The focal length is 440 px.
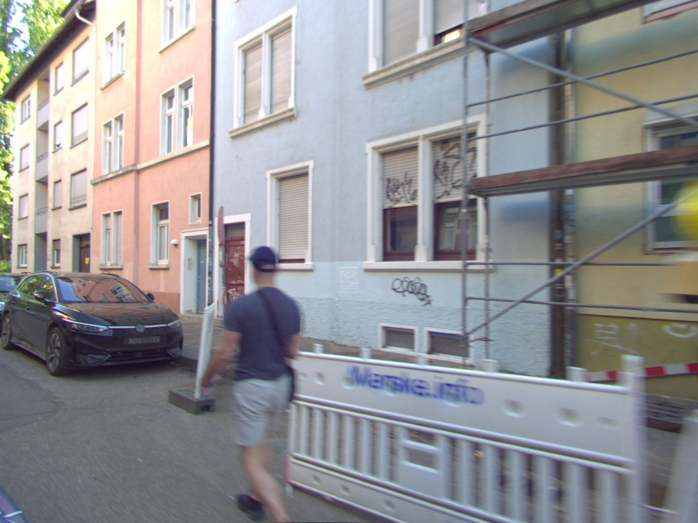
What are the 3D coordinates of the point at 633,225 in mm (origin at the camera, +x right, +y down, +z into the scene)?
(3429, -425, 5479)

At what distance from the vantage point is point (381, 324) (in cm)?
762

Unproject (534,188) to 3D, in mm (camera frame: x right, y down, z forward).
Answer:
(2488, -952, 6012)

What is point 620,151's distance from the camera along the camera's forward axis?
5.56 metres

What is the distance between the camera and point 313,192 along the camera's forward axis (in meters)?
8.99

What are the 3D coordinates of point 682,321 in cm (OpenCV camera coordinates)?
(378, 67, 519)

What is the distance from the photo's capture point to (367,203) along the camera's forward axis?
7.91 metres

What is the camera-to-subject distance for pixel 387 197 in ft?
25.7

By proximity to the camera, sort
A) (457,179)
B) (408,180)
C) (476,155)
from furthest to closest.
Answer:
(408,180), (457,179), (476,155)

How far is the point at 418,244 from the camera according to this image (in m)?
7.27

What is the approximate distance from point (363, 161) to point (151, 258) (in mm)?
8925

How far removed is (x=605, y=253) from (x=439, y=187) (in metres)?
2.54

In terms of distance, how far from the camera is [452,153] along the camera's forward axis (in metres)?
7.05

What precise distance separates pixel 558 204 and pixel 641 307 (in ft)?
5.17

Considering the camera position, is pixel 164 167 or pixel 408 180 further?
pixel 164 167

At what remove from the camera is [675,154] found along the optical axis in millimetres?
4484

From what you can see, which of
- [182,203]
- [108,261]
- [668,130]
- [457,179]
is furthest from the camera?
[108,261]

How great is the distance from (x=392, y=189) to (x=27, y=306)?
263 inches

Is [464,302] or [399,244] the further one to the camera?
[399,244]

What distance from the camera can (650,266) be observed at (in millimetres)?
5348

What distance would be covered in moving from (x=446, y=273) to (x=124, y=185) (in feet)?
41.0

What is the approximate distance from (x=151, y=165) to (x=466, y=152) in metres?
10.7

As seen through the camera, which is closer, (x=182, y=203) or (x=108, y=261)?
(x=182, y=203)
